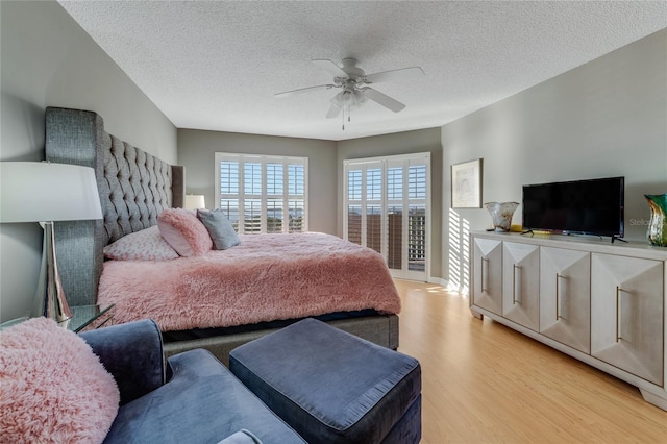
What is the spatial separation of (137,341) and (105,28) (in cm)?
212

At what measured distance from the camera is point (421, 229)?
463 cm

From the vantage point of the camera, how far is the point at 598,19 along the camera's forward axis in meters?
1.86

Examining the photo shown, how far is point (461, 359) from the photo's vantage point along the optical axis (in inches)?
85.4

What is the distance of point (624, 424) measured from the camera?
59.8 inches

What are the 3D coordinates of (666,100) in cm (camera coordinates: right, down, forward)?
(230, -84, 196)

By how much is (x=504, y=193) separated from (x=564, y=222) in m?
0.98

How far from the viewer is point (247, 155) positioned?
4789mm

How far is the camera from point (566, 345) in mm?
2127

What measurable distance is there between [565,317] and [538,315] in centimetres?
22

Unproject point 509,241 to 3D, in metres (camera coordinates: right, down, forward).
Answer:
(1.62, 0.18, 2.62)

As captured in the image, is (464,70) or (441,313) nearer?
(464,70)

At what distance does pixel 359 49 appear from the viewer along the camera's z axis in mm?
2189

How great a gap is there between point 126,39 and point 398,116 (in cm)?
299

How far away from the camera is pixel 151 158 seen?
299 centimetres

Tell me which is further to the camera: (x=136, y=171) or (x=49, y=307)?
(x=136, y=171)

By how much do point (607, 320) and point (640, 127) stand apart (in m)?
1.45

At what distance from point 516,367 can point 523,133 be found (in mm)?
2362

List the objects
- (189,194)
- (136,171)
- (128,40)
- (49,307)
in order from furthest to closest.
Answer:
(189,194) → (136,171) → (128,40) → (49,307)

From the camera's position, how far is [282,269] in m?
1.85

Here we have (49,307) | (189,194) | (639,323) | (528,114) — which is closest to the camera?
(49,307)

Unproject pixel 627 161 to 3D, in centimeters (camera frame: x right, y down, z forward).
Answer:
(226, -47, 218)

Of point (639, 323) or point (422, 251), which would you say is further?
point (422, 251)
